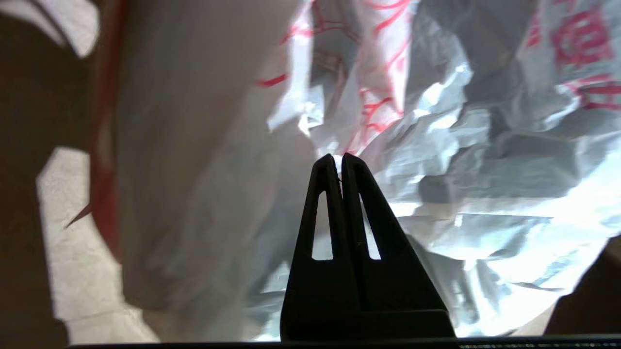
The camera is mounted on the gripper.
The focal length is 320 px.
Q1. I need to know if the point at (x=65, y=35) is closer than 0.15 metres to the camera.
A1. No

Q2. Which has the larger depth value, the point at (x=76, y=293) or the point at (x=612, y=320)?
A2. The point at (x=612, y=320)

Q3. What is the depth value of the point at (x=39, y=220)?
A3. 0.359 metres

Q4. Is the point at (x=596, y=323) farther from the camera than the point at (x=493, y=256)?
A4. Yes

